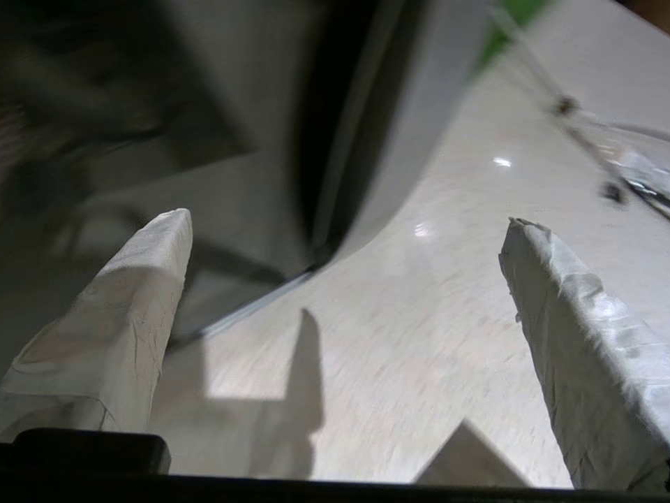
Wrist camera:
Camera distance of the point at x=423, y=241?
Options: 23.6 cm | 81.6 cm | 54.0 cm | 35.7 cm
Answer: 35.7 cm
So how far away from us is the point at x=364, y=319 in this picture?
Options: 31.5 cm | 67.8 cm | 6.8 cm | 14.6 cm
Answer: 31.5 cm
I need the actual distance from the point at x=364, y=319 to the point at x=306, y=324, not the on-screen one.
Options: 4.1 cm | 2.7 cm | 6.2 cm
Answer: 4.1 cm
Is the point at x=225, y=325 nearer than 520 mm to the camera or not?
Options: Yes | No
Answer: Yes
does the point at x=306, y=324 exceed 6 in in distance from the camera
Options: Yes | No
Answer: Yes
